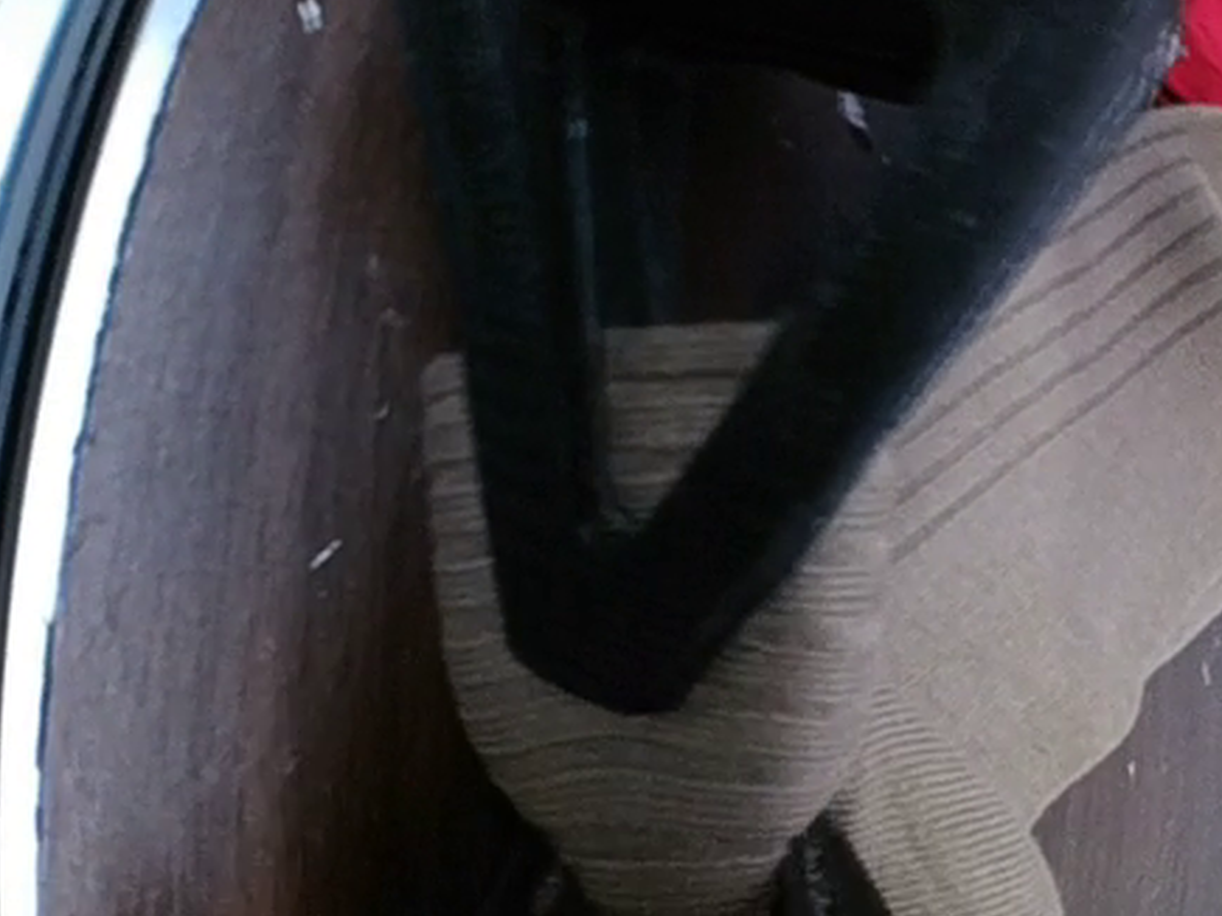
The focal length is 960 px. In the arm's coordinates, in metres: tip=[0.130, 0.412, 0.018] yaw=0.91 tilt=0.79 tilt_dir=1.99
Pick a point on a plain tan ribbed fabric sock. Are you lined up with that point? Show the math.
Plain tan ribbed fabric sock: pixel (1122, 450)
Spot straight below the gripper: (685, 844)
Gap right in the image: about 0.075 m
Gap up in the image: about 0.046 m
Image right, in the arm's axes = (cos(yaw), sin(yaw)) = (cos(0.91), sin(0.91)) = (0.614, 0.790)
Image up, in the arm's axes = (-sin(yaw), cos(yaw)) = (-0.790, 0.614)
Move = gap right * image right + gap up * image up = 0.075 * (0.614, 0.790) + 0.046 * (-0.790, 0.614) = (0.010, 0.087) m
Target = tip + move = (0.130, 0.412) + (0.010, 0.087) = (0.140, 0.499) m
Distance to move = sqrt(0.010^2 + 0.087^2) = 0.088 m
Lined up (within 0.02 m)? 0.088 >= 0.02, so no
